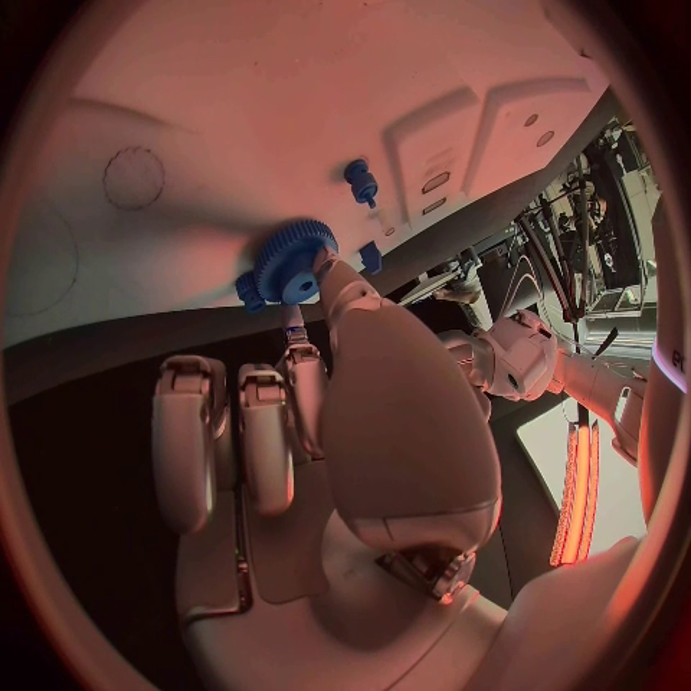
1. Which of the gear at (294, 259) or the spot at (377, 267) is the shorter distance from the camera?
The gear at (294, 259) is closer to the camera.
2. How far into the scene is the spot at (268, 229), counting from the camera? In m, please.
The depth is 0.104 meters.
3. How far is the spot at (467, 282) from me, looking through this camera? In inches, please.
About 50.7 inches from the camera.
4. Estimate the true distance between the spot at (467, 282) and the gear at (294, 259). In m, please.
It's about 1.586 meters.
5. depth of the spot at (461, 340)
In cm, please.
Close to 22.6 centimeters.
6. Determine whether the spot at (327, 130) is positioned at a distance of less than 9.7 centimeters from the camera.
yes
